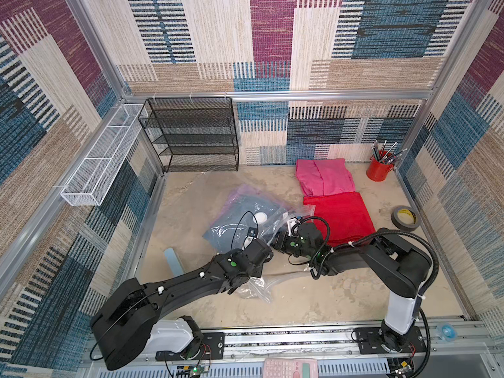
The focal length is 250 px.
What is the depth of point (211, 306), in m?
0.83
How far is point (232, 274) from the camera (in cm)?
58.6
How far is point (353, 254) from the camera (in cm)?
59.6
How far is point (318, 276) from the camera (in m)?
0.71
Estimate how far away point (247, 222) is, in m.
0.92
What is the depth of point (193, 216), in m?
1.06
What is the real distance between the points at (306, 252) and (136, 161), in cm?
81.3
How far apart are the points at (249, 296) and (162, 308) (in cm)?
43.1
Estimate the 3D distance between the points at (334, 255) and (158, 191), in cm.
89.6
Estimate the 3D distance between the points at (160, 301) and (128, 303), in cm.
7.0
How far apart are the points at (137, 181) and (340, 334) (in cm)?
98.1
